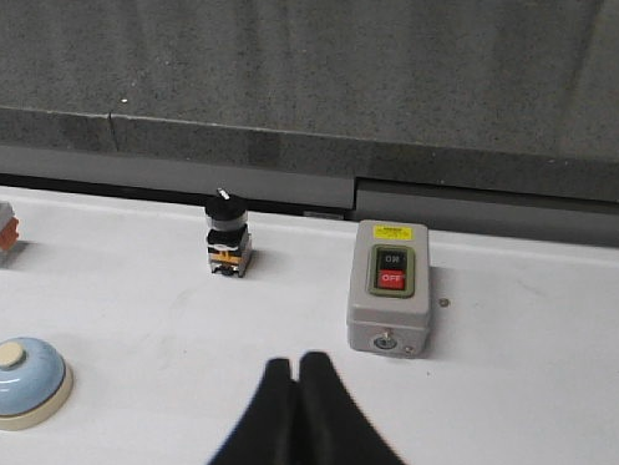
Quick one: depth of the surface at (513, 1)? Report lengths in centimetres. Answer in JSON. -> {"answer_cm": 72.2}
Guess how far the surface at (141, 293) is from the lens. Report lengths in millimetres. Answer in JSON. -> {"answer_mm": 498}
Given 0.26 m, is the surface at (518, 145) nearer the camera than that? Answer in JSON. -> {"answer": false}
